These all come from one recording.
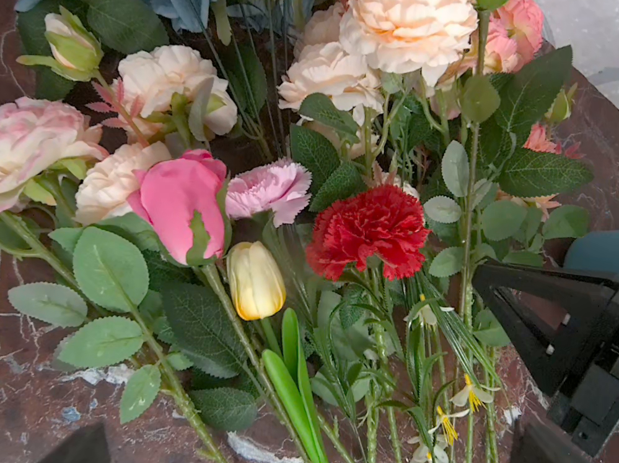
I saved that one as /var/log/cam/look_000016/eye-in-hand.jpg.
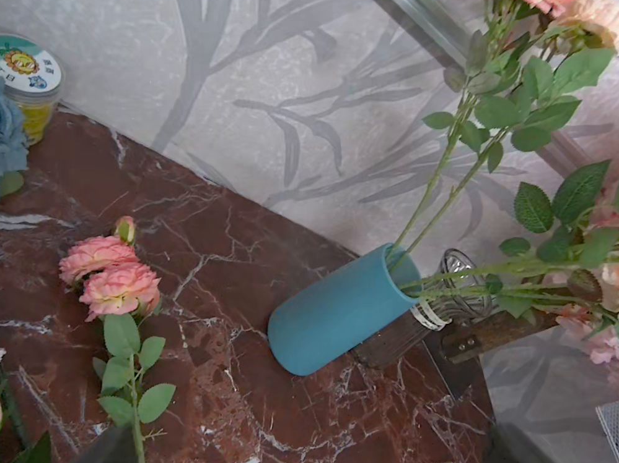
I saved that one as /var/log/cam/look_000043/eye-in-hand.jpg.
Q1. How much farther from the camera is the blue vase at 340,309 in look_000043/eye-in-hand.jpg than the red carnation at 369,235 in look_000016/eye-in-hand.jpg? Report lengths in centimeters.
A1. 26.3 cm

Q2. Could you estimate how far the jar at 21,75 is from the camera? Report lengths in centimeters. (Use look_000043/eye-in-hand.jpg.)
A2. about 44.6 cm

